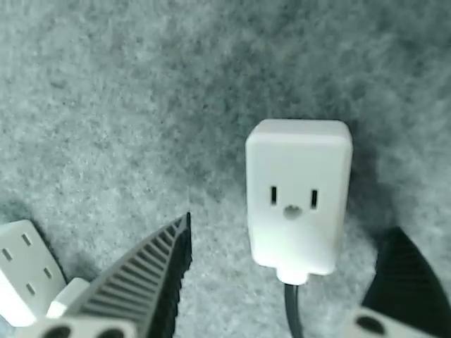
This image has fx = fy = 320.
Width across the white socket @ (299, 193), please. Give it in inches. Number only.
1.2

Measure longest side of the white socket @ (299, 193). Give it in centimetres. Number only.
5.8

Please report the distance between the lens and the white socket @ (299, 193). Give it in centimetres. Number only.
9.5

